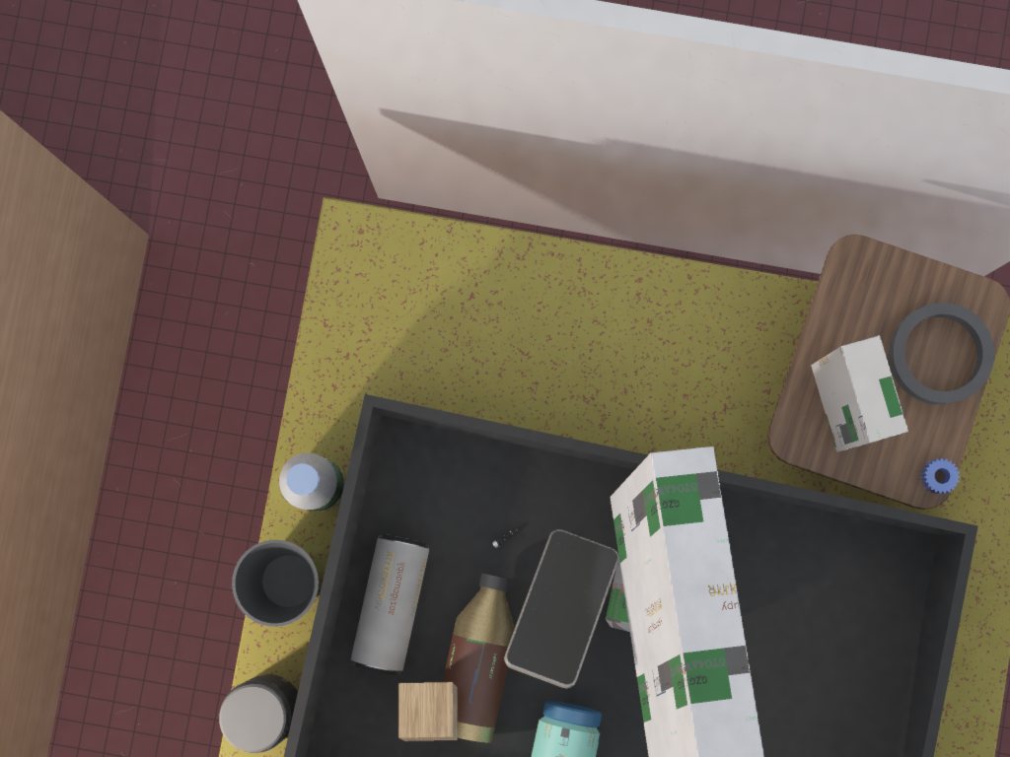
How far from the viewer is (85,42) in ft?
8.435

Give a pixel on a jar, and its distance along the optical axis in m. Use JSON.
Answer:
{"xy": [258, 713], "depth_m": 1.768}

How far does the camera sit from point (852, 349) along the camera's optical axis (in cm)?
166.4

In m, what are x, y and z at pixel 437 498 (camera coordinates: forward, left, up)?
(1.897, 0.069, -0.122)

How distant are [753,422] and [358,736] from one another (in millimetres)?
512

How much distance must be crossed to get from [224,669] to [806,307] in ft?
3.311

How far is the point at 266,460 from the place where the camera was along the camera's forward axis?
8.256 feet

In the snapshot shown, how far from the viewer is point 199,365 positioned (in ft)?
8.297

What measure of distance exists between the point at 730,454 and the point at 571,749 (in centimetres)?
34.0

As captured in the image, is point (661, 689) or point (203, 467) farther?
point (203, 467)

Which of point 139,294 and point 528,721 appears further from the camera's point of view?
point 139,294

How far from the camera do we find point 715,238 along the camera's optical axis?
240.4cm

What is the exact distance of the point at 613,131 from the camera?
191.2 cm

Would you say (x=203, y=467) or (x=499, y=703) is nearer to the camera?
(x=499, y=703)

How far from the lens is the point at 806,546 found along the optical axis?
1.890m

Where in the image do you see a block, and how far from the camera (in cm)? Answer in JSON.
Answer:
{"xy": [427, 712], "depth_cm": 176.9}

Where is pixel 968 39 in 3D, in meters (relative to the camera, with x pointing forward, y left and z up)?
(2.560, -0.638, 0.466)

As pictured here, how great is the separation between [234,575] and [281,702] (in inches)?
5.12

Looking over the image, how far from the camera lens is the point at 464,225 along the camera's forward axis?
1926 millimetres
